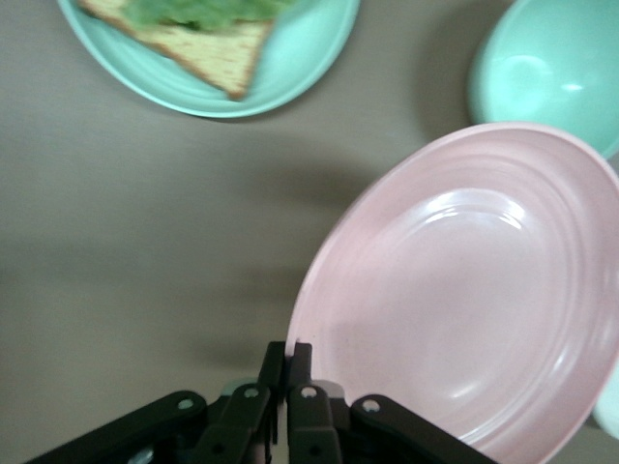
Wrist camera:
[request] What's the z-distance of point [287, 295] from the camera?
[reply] around 33.0 centimetres
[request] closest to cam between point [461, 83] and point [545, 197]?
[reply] point [545, 197]
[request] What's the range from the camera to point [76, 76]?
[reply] around 26.6 centimetres
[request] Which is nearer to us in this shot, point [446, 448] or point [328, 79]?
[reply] point [446, 448]
